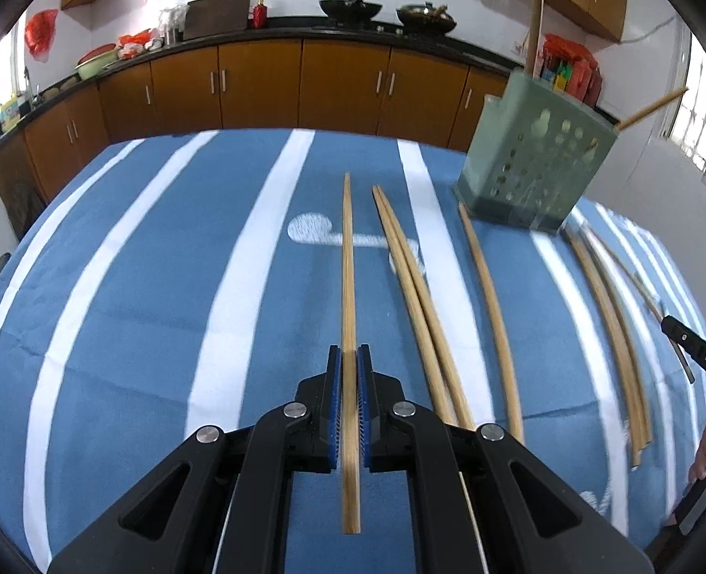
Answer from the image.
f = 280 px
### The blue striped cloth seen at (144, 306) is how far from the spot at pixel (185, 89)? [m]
Straight line: 1.363 metres.

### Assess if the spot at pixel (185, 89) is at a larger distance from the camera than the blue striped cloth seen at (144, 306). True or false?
True

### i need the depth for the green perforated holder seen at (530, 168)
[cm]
The green perforated holder seen at (530, 168) sits about 19.3 centimetres away.

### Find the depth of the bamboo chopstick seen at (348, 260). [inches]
Estimated at 6.6 inches.

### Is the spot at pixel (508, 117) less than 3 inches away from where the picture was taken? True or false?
False

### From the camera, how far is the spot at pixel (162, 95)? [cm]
Roughly 89.2 centimetres from the viewpoint.

